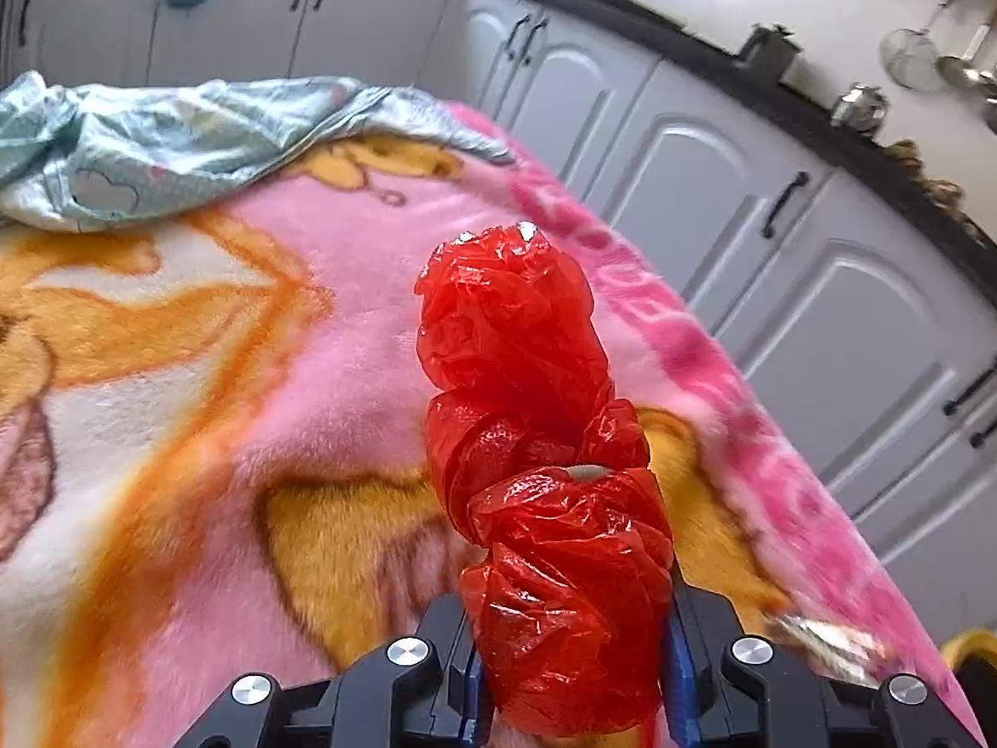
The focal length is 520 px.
The red plastic bag seen at [570, 594] is roughly 4.7 centimeters across.
Of the red plastic bag seen at [570, 594] and the pink blanket seen at [160, 482], the shallower in depth is the red plastic bag.
